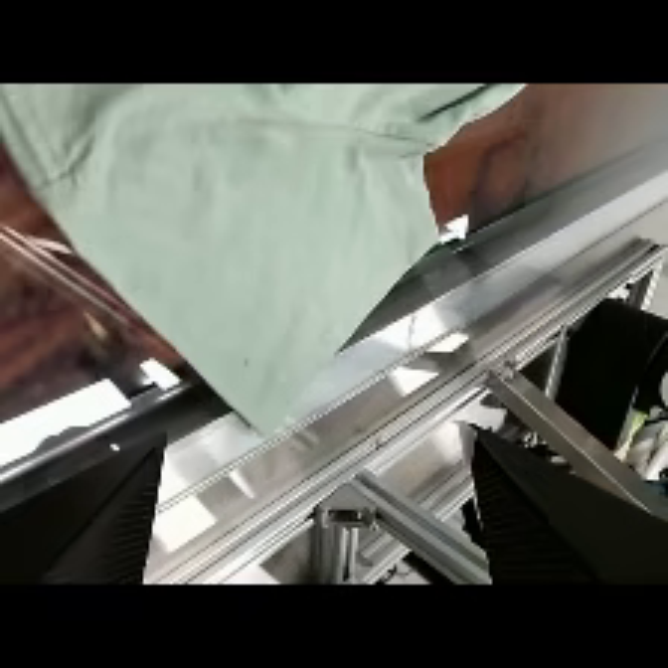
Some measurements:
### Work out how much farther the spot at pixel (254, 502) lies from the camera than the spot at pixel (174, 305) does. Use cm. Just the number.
11.4

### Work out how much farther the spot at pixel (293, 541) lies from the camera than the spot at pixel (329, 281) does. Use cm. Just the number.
7.5

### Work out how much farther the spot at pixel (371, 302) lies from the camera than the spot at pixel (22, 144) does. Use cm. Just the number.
20.6

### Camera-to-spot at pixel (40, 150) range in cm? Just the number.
25.0

